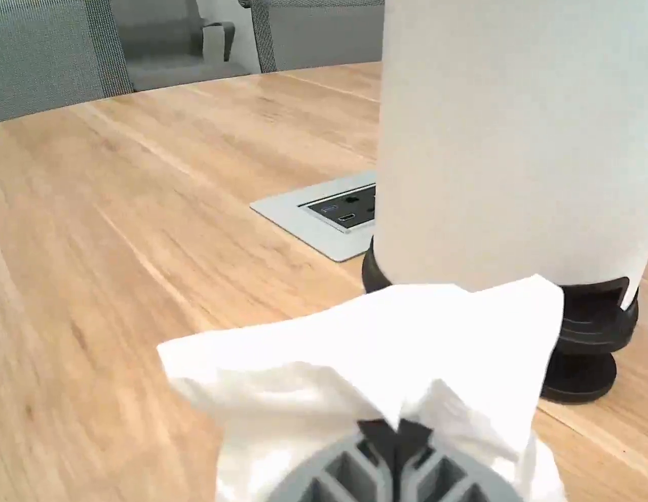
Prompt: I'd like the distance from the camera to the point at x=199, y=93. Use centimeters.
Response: 79.2cm

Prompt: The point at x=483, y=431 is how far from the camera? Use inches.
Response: 4.3in

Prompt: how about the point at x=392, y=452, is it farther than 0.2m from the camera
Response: no

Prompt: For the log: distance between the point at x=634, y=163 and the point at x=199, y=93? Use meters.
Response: 0.710m

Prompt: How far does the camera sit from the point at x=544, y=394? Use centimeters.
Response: 22.4cm

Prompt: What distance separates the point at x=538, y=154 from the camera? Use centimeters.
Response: 19.9cm

